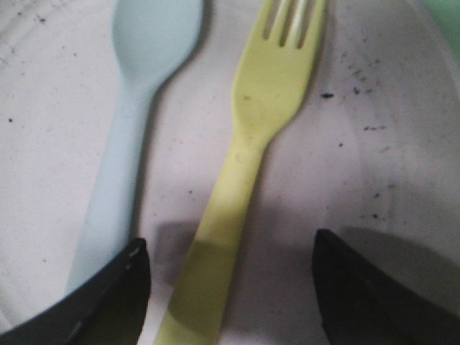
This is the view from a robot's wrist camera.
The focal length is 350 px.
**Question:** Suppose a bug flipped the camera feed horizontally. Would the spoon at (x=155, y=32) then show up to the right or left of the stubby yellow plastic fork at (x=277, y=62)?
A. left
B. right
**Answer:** B

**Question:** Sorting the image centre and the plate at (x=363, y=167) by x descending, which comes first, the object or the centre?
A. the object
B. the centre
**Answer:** A

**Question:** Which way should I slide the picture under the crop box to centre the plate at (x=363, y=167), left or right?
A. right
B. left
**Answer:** B

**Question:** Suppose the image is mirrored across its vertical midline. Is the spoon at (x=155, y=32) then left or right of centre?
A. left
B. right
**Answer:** B

